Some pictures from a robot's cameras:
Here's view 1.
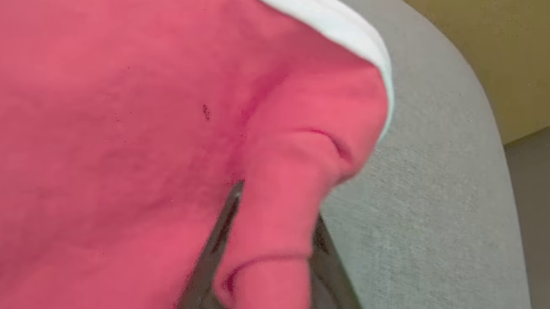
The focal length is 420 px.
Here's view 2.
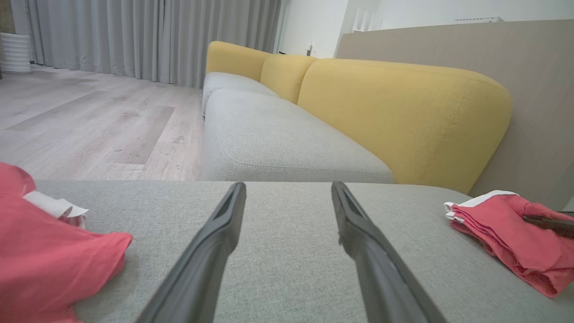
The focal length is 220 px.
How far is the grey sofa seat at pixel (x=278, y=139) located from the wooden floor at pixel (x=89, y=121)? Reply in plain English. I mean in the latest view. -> roughly 55.5in
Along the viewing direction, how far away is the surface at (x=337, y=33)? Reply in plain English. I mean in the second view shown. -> About 66.0in.
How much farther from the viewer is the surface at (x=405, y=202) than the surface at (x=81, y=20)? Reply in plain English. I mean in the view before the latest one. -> The surface at (x=405, y=202) is 2.6in farther back.
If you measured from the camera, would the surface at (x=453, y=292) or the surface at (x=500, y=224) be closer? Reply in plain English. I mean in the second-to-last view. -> The surface at (x=453, y=292), it seems.
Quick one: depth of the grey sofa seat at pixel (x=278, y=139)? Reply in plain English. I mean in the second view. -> 24.6in or so.
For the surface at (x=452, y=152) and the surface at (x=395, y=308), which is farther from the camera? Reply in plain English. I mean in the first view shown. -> The surface at (x=452, y=152).
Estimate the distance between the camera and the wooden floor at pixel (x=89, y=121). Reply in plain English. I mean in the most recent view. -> Its depth is about 52.0in.
